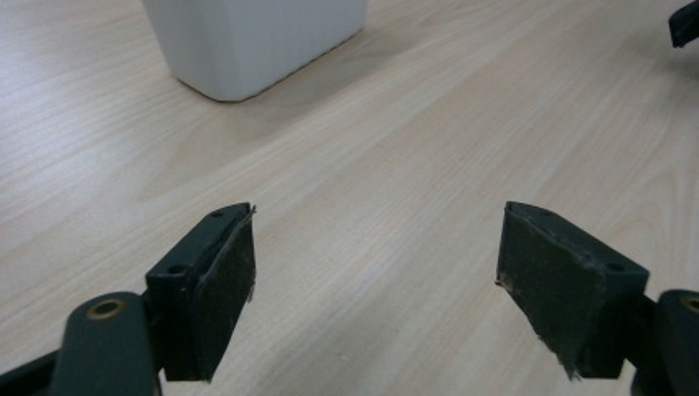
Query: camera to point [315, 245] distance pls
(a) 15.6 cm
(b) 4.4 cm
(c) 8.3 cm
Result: (a) 15.6 cm
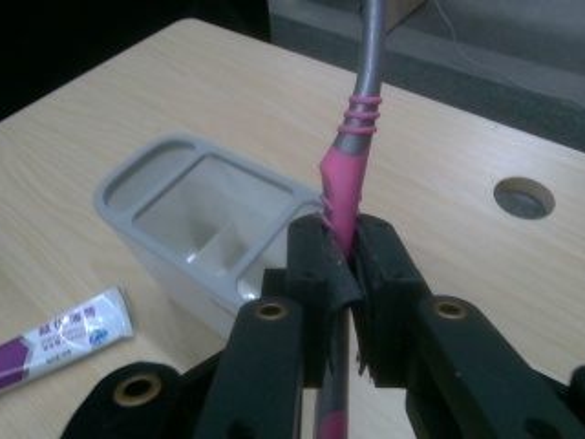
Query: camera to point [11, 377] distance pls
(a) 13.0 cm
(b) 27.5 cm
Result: (b) 27.5 cm
